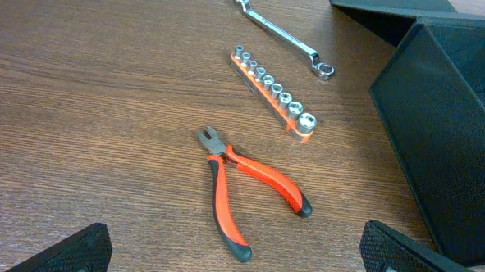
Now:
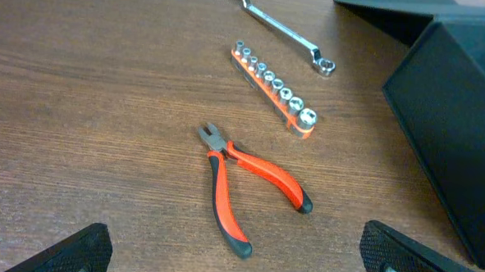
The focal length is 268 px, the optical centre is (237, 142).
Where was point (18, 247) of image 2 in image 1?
[18, 250]
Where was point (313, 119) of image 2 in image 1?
[312, 123]
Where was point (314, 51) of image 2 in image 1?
[313, 55]
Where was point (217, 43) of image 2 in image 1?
[217, 48]
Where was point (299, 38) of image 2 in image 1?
[298, 43]
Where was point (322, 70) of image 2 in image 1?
[322, 74]
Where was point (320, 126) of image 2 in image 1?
[319, 130]
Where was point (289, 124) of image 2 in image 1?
[288, 128]
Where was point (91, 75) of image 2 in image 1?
[92, 79]
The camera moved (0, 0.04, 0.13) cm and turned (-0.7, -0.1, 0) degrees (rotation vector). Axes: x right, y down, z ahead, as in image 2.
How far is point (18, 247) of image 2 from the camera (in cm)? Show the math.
Match in image 1: (18, 250)
Lens distortion: small
Corrected for the turn = (18, 250) rotated by (0.7, 0.1, 0) degrees = (20, 246)
Disparity in x = 20 − 18 = 2 px, too small to triangulate
Depth by eye ≈ 17.1 cm
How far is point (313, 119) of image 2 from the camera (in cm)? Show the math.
Match in image 1: (312, 123)
Lens distortion: small
Corrected for the turn = (312, 123) rotated by (0.7, 0.1, 0) degrees = (313, 120)
Disparity in y = 120 − 119 = 1 px, too small to triangulate
Depth by eye ≈ 22.7 cm
